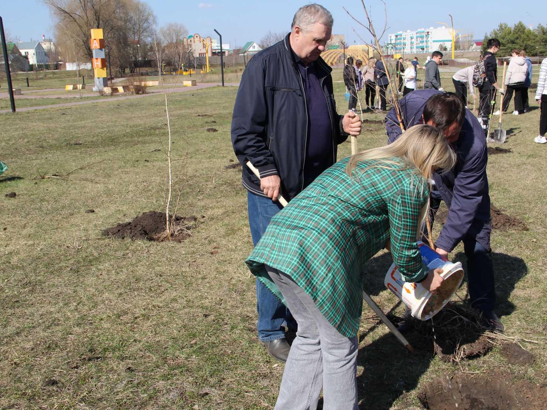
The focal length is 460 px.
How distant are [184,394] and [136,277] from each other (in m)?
1.68

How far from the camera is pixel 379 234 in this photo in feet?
6.79

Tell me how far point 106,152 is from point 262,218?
24.8ft

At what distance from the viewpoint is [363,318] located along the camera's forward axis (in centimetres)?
342

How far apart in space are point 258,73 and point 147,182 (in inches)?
195

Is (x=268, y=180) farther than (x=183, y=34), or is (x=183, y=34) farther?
(x=183, y=34)

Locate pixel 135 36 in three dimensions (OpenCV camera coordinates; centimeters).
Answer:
(-1638, -2010, 5540)

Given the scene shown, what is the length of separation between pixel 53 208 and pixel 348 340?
5.14m

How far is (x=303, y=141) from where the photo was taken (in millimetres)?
2621

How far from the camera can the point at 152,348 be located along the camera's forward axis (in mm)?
3100

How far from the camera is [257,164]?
257 centimetres

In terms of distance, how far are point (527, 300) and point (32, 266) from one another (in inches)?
168

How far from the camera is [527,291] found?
12.1 ft

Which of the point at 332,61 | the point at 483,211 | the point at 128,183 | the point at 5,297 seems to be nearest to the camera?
the point at 483,211

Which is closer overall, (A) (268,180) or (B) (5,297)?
(A) (268,180)

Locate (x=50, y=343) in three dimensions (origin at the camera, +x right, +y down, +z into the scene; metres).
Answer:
(-1.50, 0.93, 3.15)

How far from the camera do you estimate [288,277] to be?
6.33 feet

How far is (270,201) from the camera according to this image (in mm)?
2739

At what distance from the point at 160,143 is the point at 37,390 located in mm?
8150

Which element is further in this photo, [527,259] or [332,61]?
[332,61]

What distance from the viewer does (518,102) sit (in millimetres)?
12920

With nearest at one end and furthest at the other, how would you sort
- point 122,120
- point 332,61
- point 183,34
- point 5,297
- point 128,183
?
point 5,297 < point 128,183 < point 332,61 < point 122,120 < point 183,34

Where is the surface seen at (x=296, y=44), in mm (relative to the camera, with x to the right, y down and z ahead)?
(128, -900, 2594)
